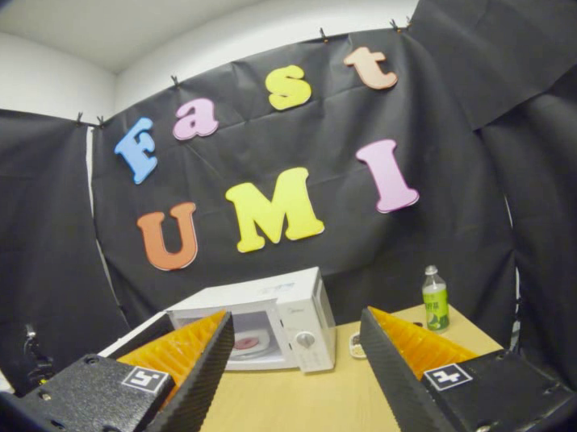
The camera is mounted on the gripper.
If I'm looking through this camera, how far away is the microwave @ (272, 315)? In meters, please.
0.593
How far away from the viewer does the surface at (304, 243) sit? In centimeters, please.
100.8
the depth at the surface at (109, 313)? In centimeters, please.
101.7
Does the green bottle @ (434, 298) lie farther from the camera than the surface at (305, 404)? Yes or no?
Yes
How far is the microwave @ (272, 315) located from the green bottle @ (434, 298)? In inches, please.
16.5
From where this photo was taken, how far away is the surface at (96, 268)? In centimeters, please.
105.1
